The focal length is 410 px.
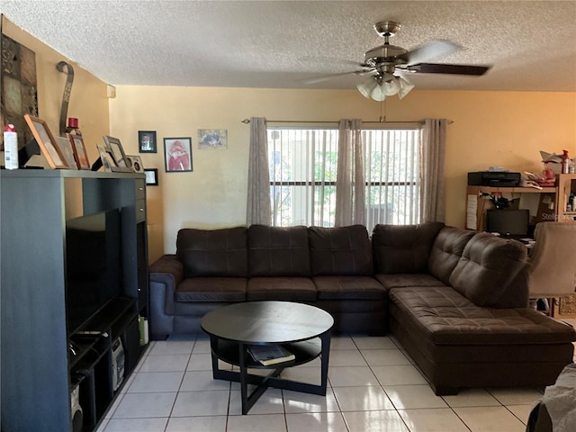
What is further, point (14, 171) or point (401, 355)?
point (401, 355)

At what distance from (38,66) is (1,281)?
162cm

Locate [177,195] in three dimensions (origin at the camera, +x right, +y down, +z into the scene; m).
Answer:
(-1.15, -0.21, 4.29)

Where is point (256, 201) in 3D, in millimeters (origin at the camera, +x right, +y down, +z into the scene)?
(-330, -153, 4223)

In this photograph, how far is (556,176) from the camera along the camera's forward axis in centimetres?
417

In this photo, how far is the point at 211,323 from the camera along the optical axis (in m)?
2.66

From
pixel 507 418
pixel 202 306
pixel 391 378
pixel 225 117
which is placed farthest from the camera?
pixel 225 117

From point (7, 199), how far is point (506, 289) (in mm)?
3181

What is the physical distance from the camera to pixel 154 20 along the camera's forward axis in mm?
2379

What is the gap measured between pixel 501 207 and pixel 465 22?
8.18ft

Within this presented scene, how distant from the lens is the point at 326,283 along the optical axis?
3.71 metres

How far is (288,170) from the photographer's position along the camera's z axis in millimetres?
4328

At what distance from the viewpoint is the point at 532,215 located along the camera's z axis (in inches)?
177

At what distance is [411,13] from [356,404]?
233cm

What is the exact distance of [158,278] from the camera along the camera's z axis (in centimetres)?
343

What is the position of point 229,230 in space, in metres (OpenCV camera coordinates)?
(-0.59, 0.15, 4.11)

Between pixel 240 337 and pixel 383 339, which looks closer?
pixel 240 337

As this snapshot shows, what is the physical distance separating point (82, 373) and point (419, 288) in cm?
263

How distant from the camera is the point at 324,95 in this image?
4.31 m

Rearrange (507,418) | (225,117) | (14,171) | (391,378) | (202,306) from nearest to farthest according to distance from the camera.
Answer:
(14,171)
(507,418)
(391,378)
(202,306)
(225,117)

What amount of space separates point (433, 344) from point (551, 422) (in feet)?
3.91

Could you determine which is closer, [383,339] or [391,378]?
[391,378]

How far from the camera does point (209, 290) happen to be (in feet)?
11.4
